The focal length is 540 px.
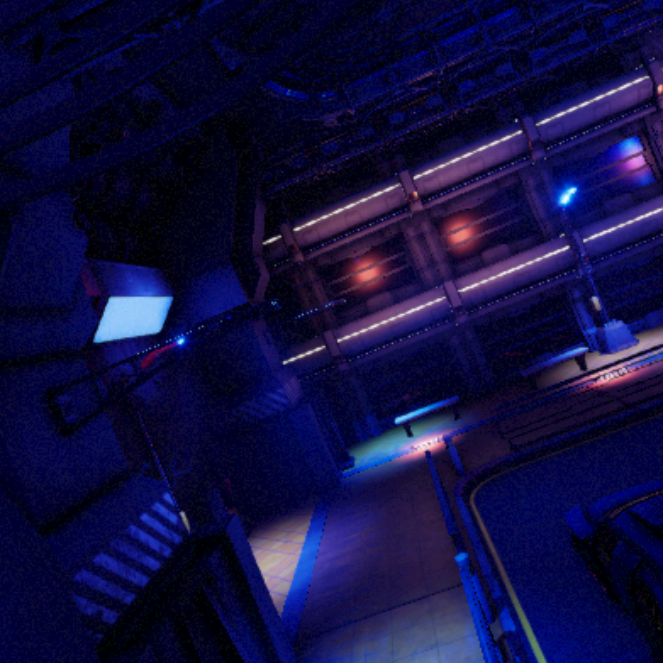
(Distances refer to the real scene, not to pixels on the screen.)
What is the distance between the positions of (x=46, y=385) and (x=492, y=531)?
8.92 metres

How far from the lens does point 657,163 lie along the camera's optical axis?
2103 centimetres

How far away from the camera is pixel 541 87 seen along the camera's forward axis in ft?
70.3

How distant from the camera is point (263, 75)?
9.69 ft

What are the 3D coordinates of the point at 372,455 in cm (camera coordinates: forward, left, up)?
(1975, -148, -448)

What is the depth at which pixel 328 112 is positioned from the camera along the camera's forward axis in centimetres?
1408

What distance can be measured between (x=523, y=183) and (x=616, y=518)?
17.0m

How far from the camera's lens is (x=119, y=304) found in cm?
1469

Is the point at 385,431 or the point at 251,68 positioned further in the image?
the point at 385,431

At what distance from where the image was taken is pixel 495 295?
69.3 feet

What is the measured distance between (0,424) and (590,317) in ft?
68.4

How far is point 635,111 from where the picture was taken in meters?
20.4

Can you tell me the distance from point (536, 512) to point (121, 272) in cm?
1193

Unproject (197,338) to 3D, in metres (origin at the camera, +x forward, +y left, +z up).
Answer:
(6.74, 1.66, -0.08)

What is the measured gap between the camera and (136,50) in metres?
12.6

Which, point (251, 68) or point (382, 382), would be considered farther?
point (382, 382)

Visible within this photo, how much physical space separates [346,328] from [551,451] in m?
9.60

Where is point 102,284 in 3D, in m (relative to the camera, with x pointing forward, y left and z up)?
(13.53, 5.72, 1.19)

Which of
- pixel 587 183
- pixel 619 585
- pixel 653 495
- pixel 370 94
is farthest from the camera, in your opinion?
pixel 587 183

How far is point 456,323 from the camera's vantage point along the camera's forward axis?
69.4 feet

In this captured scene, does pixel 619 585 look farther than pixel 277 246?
No

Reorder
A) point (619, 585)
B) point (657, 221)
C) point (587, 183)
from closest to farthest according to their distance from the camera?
point (619, 585) < point (657, 221) < point (587, 183)

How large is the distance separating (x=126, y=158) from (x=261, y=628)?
25.3 feet
